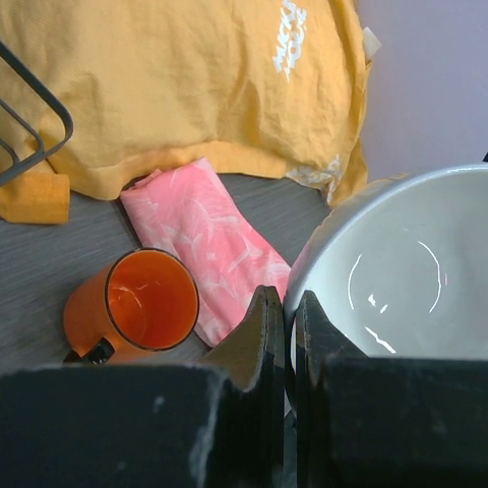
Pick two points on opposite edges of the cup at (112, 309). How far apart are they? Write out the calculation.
True size: about 11.4 cm
Endpoints: (63, 323), (196, 288)
Apparent size = sqrt((196 - 63)^2 + (323 - 288)^2) = 138 px
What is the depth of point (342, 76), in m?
0.65
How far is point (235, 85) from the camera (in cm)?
49.4
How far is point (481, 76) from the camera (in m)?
0.66
